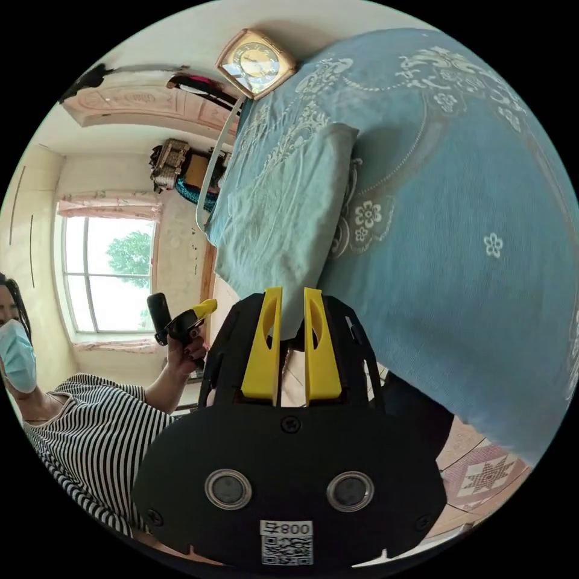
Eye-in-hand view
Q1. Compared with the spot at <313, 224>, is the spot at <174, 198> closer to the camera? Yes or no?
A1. no

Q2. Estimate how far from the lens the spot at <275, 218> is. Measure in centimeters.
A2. 29.4 centimetres

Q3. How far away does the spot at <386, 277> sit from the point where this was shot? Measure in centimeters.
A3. 17.2 centimetres

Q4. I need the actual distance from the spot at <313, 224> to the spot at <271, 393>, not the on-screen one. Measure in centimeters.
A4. 21.3 centimetres

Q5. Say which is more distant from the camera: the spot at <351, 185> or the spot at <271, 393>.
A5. the spot at <351, 185>

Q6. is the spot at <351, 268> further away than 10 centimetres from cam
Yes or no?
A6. yes

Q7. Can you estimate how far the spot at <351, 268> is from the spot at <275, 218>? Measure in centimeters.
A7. 17.2 centimetres

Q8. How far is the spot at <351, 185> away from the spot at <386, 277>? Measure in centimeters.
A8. 14.2 centimetres

